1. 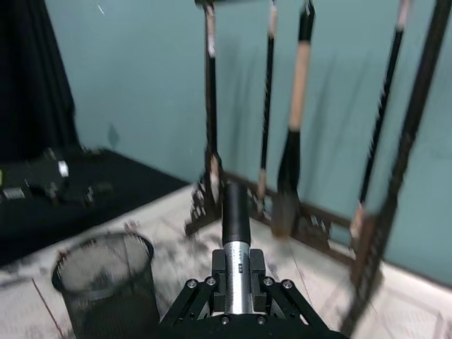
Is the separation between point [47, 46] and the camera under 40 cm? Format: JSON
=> {"answer": false}
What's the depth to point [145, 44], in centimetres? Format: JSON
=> {"answer_cm": 58.9}
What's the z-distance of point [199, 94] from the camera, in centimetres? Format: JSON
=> {"answer_cm": 54.2}
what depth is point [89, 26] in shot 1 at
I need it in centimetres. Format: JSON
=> {"answer_cm": 71.5}
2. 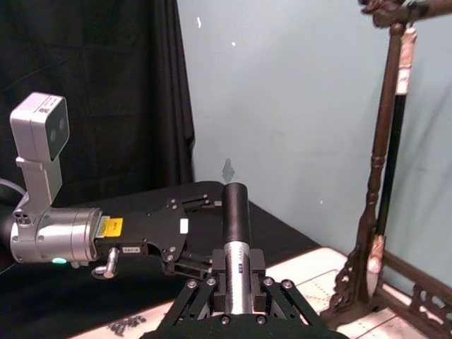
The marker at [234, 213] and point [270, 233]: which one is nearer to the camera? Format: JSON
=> {"answer": "marker at [234, 213]"}
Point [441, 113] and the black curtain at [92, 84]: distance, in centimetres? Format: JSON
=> {"answer_cm": 79.6}
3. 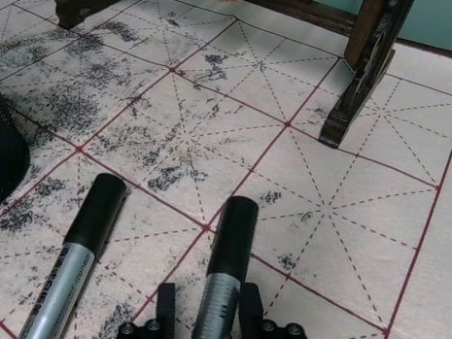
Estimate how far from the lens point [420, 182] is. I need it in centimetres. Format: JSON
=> {"answer_cm": 24.4}
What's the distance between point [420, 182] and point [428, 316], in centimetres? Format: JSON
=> {"answer_cm": 8.6}
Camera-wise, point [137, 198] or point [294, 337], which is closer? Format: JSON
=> {"answer": "point [294, 337]"}
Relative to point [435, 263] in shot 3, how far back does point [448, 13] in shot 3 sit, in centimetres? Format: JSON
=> {"answer_cm": 12.1}
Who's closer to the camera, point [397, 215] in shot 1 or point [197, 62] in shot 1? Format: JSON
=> {"answer": "point [397, 215] in shot 1"}
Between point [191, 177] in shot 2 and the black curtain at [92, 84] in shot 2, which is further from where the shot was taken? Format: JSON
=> {"answer": "point [191, 177] in shot 2"}
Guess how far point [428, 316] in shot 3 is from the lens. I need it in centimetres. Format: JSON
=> {"answer_cm": 19.0}
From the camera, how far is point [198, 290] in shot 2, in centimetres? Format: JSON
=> {"answer_cm": 14.1}
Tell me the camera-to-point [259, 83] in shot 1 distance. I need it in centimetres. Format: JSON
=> {"answer_cm": 44.8}
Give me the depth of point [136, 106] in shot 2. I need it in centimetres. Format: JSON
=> {"answer_cm": 86.9}
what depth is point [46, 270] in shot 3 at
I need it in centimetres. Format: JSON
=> {"answer_cm": 19.0}
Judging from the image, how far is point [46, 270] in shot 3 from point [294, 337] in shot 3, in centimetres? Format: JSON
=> {"answer_cm": 12.8}
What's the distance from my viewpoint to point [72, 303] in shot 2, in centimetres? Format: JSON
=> {"answer_cm": 37.7}
